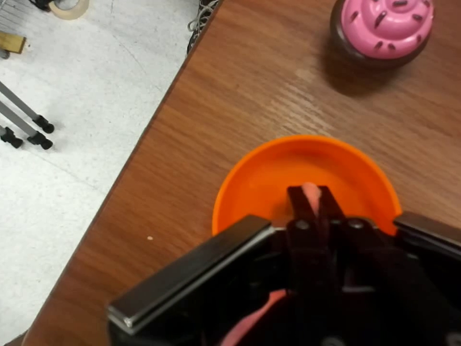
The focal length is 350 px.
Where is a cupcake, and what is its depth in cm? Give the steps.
Pixel: (387, 28)
Edges: (331, 34), (430, 34)
Size in the image = 430 - 331 = 99 px
Physical size ~ 4.7 cm
Depth = focal length * physical size / size in the image = 350 * 4.7 / 99 = 16.6 cm
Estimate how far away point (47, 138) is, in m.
1.000
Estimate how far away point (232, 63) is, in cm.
21.2
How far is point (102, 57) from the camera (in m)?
1.029
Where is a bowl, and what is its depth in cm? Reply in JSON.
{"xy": [255, 166], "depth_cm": 19.2}
